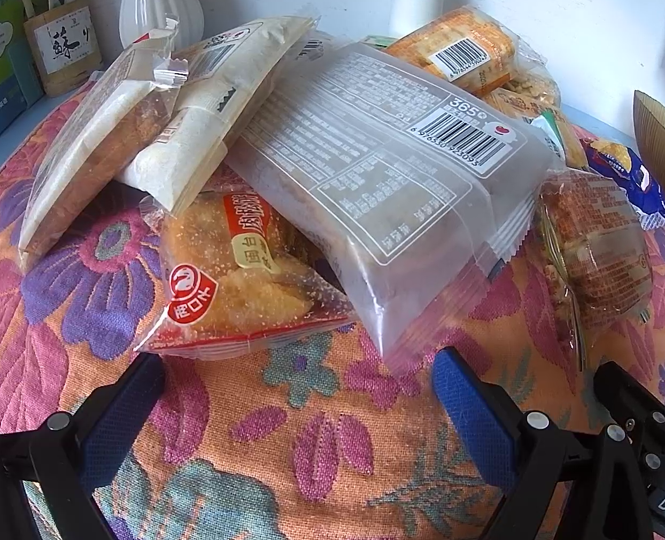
Q: Would you say the red-edged pastry packet located at <239, 276> or the pen holder located at <65, 47> is farther from the camera?
A: The pen holder.
Q: Tell me if pixel <489, 295> is farther away than pixel <179, 328>.
A: Yes.
Q: Of pixel <429, 125> and pixel <462, 510>, which lies nearer to the camera?
A: Pixel <462, 510>.
